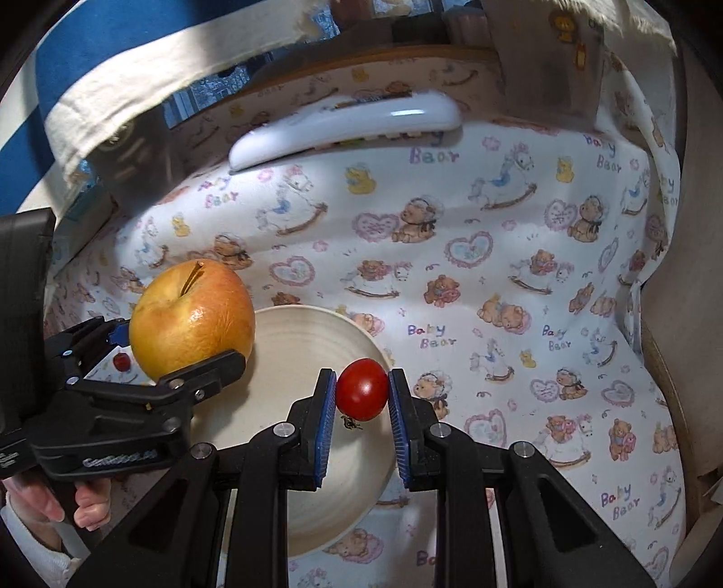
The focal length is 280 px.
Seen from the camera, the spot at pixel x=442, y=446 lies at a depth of 7 cm.
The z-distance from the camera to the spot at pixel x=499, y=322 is 22 cm.
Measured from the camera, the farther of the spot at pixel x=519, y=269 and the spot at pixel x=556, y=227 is the spot at pixel x=519, y=269.
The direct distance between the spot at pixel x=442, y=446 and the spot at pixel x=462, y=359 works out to 13 cm.
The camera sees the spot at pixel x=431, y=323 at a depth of 22 cm.
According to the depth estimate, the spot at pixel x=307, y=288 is 22 cm from the camera.
